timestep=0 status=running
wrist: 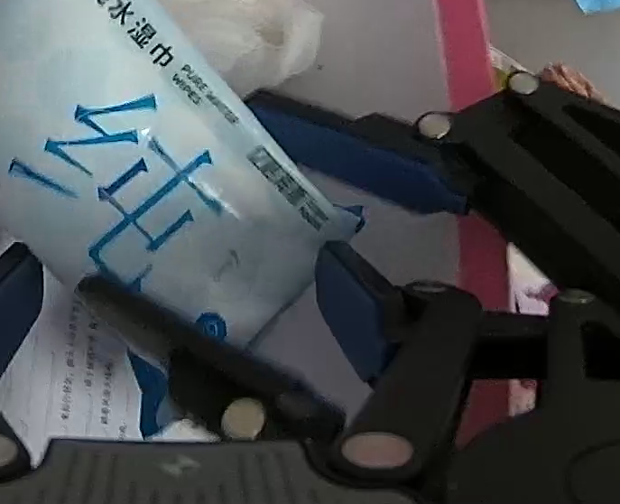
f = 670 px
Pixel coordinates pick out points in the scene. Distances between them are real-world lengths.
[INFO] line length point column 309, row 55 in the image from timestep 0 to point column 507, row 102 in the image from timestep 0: 9.2 cm
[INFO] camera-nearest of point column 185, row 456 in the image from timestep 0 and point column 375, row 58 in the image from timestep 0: point column 185, row 456 in the image from timestep 0
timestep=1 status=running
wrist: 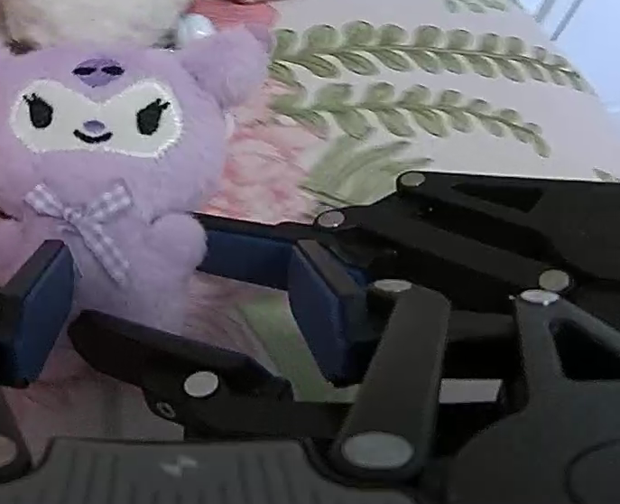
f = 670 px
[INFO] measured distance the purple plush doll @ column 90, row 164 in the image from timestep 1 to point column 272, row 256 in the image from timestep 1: 5.6 cm
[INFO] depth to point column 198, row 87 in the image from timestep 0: 14.4 cm
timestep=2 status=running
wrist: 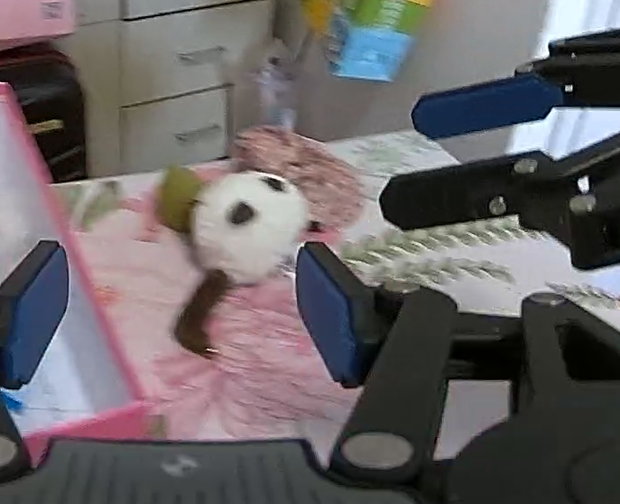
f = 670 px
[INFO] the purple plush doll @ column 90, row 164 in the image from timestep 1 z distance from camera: 15.6 cm
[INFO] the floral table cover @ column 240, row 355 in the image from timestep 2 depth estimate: 42.7 cm
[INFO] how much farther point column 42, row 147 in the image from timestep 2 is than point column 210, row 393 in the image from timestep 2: 53.9 cm
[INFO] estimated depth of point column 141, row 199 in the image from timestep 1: 16.0 cm
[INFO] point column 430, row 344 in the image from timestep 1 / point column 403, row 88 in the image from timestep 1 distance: 21.7 cm
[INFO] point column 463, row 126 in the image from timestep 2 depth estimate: 25.7 cm
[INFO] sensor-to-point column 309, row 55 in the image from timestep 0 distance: 22.9 cm
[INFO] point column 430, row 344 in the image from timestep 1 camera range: 9.3 cm
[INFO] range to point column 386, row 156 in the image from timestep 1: 26.7 cm
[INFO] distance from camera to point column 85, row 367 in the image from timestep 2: 35.8 cm
